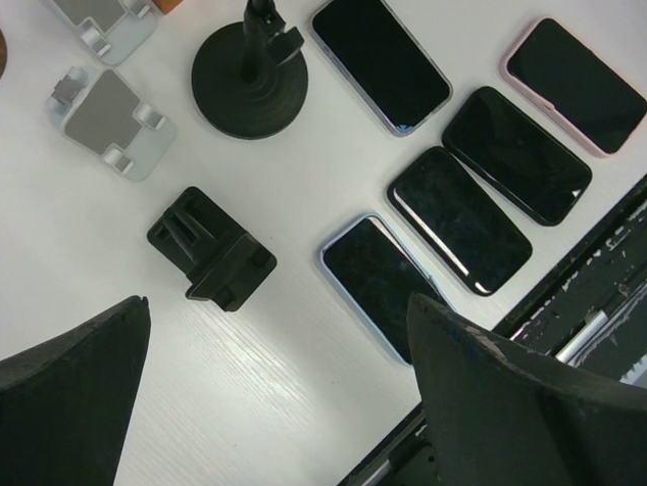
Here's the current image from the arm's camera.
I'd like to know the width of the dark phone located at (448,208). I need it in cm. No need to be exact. In reality, the dark phone located at (448,208) is 8 cm wide.
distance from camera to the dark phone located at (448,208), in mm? Along the camera's viewing axis, the dark phone located at (448,208) is 435 mm out.
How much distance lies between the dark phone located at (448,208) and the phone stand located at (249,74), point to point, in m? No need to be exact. From the dark phone located at (448,208) to the phone stand located at (249,74) it is 0.23 m.
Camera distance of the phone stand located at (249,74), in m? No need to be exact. The camera is separated from the phone stand located at (249,74) by 0.40 m.
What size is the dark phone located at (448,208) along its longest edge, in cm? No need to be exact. The span of the dark phone located at (448,208) along its longest direction is 15 cm.
